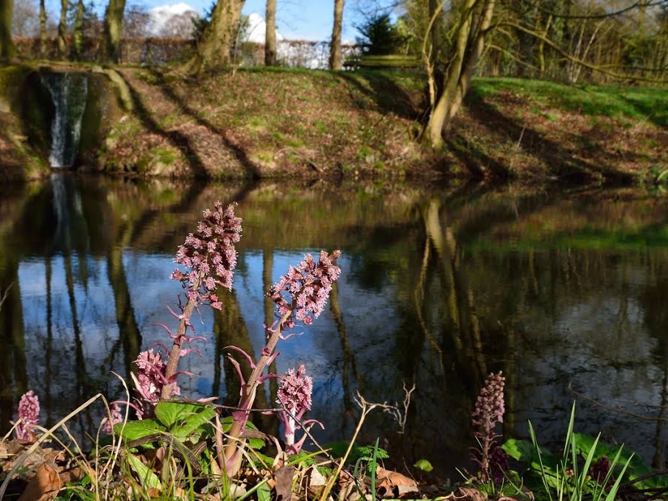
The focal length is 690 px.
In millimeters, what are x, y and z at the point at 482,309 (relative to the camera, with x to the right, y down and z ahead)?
(1541, 606, 7147)

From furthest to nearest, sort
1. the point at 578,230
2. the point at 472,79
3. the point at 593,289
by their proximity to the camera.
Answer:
the point at 472,79, the point at 578,230, the point at 593,289

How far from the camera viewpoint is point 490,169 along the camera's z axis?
22943 mm

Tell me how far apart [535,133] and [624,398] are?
21.3 m

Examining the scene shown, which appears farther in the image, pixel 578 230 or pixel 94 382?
pixel 578 230

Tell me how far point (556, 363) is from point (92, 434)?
3537 millimetres

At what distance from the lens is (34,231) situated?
1097cm

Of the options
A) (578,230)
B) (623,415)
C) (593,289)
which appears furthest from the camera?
(578,230)

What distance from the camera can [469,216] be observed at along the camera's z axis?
1364cm

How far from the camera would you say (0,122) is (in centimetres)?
2086

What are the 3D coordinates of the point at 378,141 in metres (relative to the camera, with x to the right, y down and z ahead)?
(1.51, -3.74, 23.64)

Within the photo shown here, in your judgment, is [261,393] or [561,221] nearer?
[261,393]

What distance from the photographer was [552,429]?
434 centimetres

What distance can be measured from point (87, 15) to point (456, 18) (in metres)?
26.4

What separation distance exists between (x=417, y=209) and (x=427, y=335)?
28.3ft

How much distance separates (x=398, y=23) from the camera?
35986 mm

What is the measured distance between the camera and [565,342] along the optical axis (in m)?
6.10

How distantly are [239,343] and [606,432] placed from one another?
2942 mm

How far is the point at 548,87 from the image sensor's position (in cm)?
2845

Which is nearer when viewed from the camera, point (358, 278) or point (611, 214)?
point (358, 278)

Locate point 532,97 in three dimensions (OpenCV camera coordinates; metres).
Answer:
(7.90, -6.07, 27.37)

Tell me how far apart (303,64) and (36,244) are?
32.1 metres

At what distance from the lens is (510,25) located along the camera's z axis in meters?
18.0
